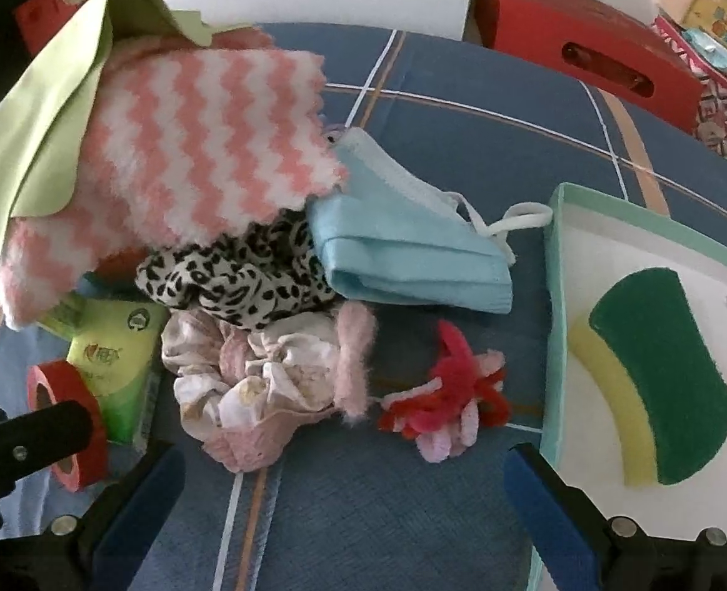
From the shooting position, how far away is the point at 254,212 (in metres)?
0.119

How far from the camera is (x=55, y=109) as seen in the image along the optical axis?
0.280 feet

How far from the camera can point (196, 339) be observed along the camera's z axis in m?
0.141

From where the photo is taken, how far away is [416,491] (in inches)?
5.38

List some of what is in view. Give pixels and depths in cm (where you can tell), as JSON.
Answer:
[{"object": "pink zigzag cloth", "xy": [207, 153], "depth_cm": 11.4}, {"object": "mint tray", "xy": [558, 266], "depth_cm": 15.5}, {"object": "leopard-print cloth", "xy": [240, 278], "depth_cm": 11.5}, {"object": "cream floral scrunchie", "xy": [265, 378], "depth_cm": 12.7}, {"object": "lime cloth", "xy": [27, 141]}, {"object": "folded blue face mask", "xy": [408, 253], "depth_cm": 13.5}]

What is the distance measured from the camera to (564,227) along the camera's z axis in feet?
0.641

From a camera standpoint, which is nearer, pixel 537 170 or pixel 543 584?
pixel 543 584

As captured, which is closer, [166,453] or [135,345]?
[166,453]

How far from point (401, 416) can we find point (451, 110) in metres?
0.219

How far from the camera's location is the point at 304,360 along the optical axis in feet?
0.429

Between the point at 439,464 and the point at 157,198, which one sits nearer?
the point at 157,198

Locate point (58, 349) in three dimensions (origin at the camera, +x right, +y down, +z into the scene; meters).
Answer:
(-0.162, 0.025, 0.157)

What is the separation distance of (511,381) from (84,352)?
0.623 feet

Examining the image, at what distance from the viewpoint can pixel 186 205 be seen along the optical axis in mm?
109

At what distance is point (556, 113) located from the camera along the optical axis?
26.5 centimetres

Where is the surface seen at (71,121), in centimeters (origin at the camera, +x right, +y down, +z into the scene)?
(-9.0, -5.8, 8.7)

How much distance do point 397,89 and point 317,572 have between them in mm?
300

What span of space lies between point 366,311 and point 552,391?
3.32 inches
